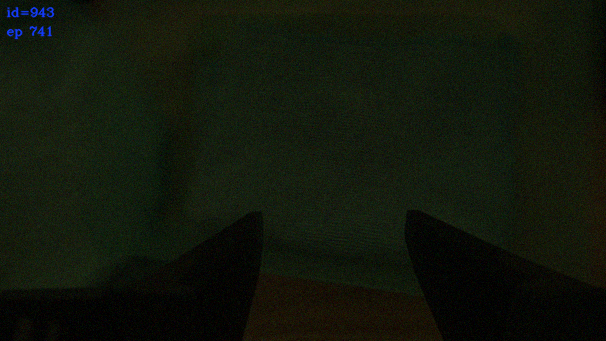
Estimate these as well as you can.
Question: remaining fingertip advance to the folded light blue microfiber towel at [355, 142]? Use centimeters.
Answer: 11.3 centimetres

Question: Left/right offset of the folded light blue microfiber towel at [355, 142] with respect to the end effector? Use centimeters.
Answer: 2.3 centimetres to the right

